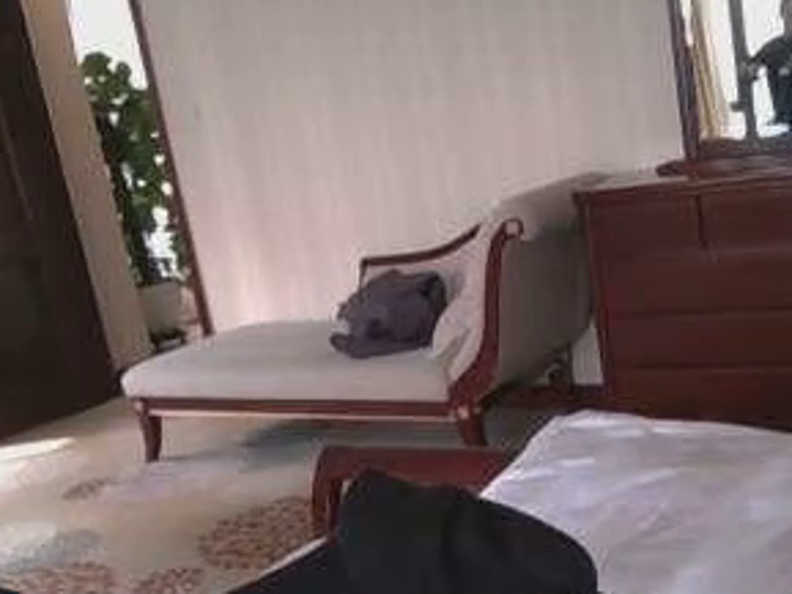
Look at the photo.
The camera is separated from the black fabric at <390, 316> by three hundred seventy-three centimetres.
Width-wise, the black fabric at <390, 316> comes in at thirty-seven centimetres.
